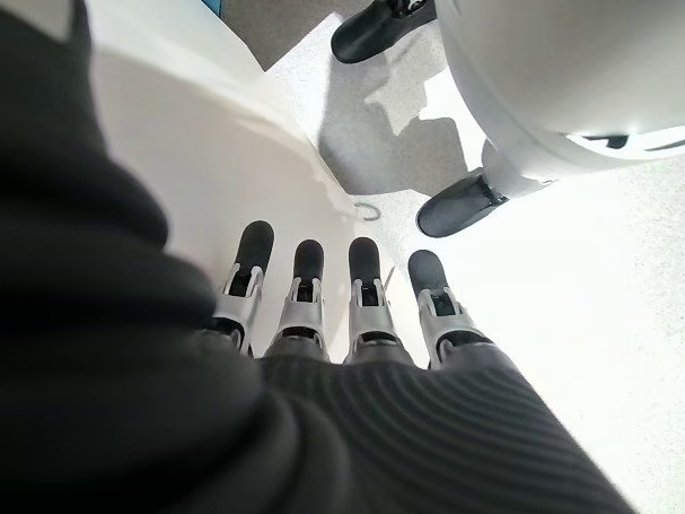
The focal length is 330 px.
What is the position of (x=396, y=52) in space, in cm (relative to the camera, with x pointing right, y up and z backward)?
(8.1, 30.9, -52.2)

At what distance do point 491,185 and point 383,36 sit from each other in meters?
0.250

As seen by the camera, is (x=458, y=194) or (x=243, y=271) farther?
(x=458, y=194)

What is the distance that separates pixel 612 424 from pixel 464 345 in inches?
23.85

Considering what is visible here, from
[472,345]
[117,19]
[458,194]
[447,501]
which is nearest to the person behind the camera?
[447,501]

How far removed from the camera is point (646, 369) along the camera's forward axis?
1.661 ft

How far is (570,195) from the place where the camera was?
0.496 m

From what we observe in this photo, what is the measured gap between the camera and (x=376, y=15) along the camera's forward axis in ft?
1.475

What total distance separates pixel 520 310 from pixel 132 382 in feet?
1.866

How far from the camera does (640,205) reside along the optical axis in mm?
479

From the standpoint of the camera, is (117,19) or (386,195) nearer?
(117,19)

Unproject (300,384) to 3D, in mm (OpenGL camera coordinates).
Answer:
(-8, -25, -64)

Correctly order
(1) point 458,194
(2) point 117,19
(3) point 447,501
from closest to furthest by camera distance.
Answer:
(3) point 447,501 < (2) point 117,19 < (1) point 458,194

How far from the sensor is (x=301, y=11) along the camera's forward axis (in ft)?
1.754

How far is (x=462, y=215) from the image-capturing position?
0.479 meters

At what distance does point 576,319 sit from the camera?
0.517 metres

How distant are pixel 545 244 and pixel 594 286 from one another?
8.5 centimetres

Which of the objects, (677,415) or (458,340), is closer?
(458,340)

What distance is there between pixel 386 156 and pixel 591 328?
1.261 feet

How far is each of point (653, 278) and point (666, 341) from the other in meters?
0.091

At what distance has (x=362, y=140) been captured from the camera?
54.2 cm

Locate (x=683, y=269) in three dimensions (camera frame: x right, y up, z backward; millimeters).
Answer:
(446, -16, -479)

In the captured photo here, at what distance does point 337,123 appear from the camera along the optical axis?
546 mm
